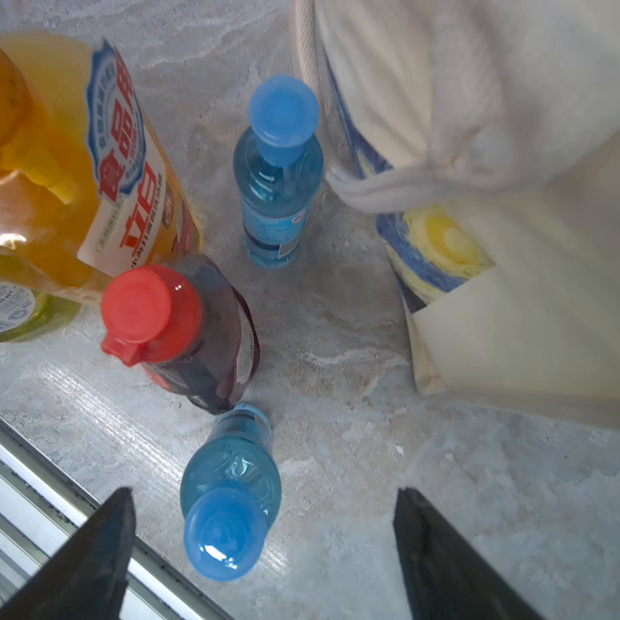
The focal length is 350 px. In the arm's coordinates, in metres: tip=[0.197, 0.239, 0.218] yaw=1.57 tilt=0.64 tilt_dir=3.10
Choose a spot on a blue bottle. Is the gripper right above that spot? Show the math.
Blue bottle: at (230, 473)
Spot straight below the gripper: (270, 449)
Offset right in the image ≈ -0.018 m
Offset up in the image ≈ -0.007 m
Image right, in the arm's axes = (cos(yaw), sin(yaw)) = (cos(1.57), sin(1.57)) = (0.001, 1.000)
Image up, in the arm's axes = (-sin(yaw), cos(yaw)) = (-1.000, 0.001)
Move = offset right × image right + offset up × image up = -0.018 × (0.001, 1.000) + (-0.007) × (-1.000, 0.001) = (0.007, -0.018) m
New position = tip + move = (0.197, 0.239) + (0.007, -0.018) = (0.204, 0.221) m
Distance to move = √(0.007² + (-0.018)²) = 0.019 m
Lined up (within 0.02 m)? 0.019 < 0.02, so yes
